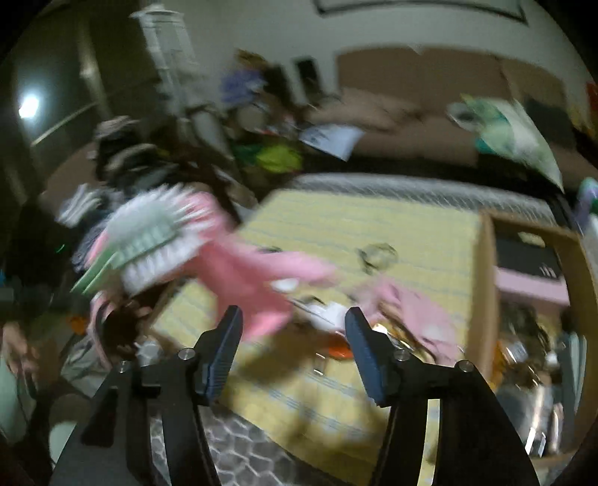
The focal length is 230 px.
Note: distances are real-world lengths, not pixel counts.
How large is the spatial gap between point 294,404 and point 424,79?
166.3 centimetres

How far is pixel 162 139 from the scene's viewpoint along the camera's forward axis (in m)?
1.18

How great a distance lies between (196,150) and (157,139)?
0.60 metres

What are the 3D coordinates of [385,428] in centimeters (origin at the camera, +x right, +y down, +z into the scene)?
(10.5, 20.7, 18.9)

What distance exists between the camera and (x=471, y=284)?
28.5 cm

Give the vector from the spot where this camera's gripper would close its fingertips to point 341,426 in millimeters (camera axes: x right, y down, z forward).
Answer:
(55, 172, 77)

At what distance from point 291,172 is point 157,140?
36.17 inches

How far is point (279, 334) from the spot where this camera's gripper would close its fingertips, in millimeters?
223

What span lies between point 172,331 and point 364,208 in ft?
1.60

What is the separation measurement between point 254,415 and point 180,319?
251mm

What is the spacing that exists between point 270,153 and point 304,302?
4.035 feet

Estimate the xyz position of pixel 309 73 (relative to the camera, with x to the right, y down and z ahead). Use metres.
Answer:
(0.123, -1.346, 1.397)

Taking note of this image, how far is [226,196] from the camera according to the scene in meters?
1.06

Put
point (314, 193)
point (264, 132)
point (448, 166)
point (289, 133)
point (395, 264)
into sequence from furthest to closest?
point (264, 132), point (289, 133), point (448, 166), point (314, 193), point (395, 264)

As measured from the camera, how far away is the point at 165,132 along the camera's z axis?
1137 millimetres

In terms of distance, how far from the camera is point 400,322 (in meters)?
0.27

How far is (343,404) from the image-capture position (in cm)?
22.8

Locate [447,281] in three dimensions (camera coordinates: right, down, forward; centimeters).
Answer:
(24.7, 5.4, 30.9)

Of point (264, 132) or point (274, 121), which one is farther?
point (274, 121)

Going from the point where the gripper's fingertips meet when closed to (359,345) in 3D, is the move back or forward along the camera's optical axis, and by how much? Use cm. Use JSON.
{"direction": "back", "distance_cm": 3.7}

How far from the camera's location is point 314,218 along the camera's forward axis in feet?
1.75

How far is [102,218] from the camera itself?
685 millimetres

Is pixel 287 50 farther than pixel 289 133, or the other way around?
pixel 287 50

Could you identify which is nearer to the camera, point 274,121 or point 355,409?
point 355,409

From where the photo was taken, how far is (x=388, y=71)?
3.522 feet

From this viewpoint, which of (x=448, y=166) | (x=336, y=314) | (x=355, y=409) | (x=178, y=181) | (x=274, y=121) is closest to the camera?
(x=355, y=409)

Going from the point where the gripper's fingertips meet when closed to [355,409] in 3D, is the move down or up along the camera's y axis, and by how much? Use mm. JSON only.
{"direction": "down", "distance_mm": 156}
